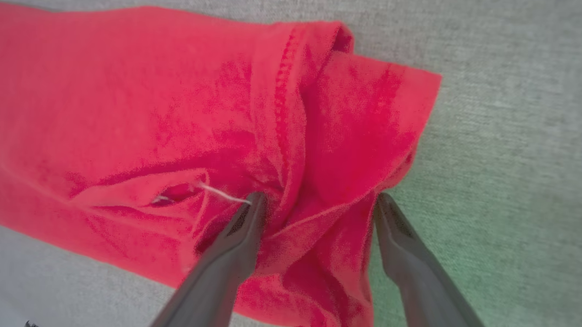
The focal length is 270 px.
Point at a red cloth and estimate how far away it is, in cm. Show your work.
Position in the image: (133, 103)
Edge pixels: (141, 274), (207, 16)
Span in pixels = sqrt((207 - 141)**2 + (274 - 16)**2) = 266 px
Physical span ~ 13.0 cm
Distance = focal length * physical span / span in pixels = 270 * 13.0 / 266 = 13.2 cm
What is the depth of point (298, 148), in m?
0.10
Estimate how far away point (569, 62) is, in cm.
8.9
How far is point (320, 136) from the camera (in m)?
0.10
